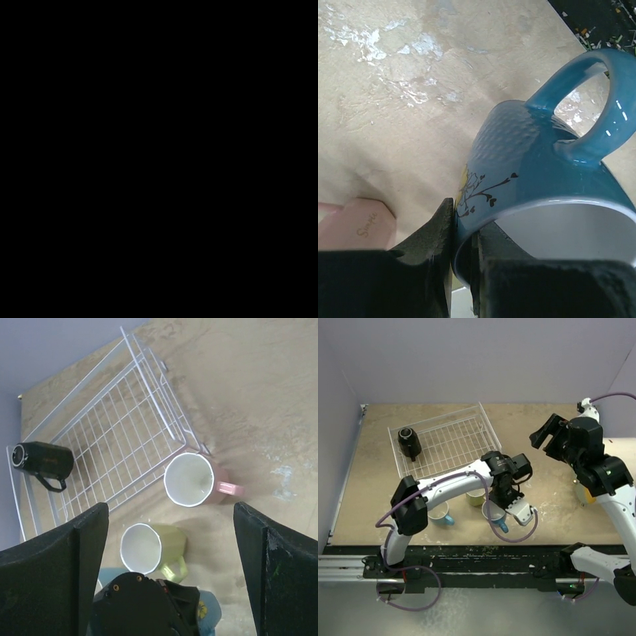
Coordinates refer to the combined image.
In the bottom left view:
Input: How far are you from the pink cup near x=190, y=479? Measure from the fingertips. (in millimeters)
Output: Distance is 315 millimeters.
